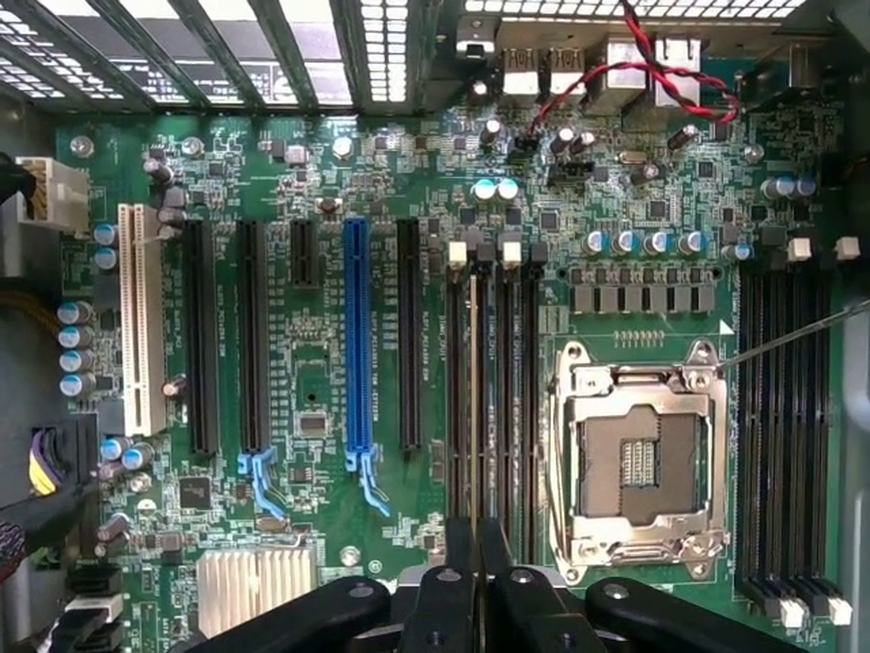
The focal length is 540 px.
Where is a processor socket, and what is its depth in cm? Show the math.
Location: (639, 436)
Edge pixels: (637, 366), (637, 562)
Size in pixels = 562 - 366 = 196 px
True size ≈ 8.3 cm
Depth = focal length * true size / size in pixels = 540 * 8.3 / 196 = 22.9 cm
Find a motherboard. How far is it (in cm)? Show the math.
Location: (348, 333)
Edge pixels: (62, 383), (839, 377)
Size in pixels = sqrt((839 - 62)^2 + (383 - 377)^2) = 777 px
True size ≈ 32.1 cm
Depth = focal length * true size / size in pixels = 540 * 32.1 / 777 = 22.3 cm
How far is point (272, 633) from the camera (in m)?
0.084
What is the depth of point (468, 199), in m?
0.218
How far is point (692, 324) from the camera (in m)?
0.226
